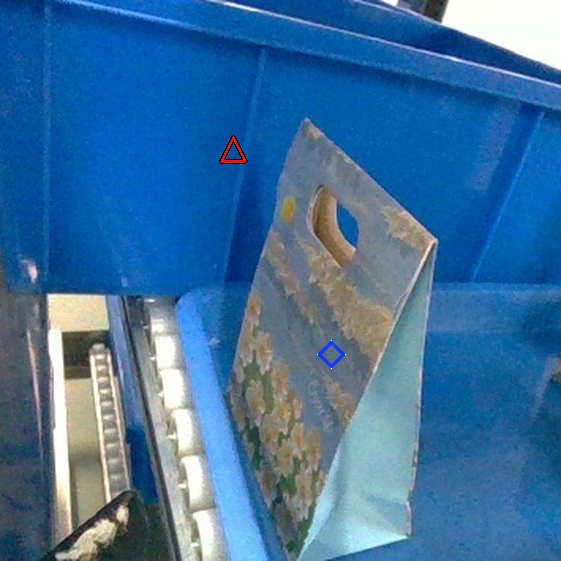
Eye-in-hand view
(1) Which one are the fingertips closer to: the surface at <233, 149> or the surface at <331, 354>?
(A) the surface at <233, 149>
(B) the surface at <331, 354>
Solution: B
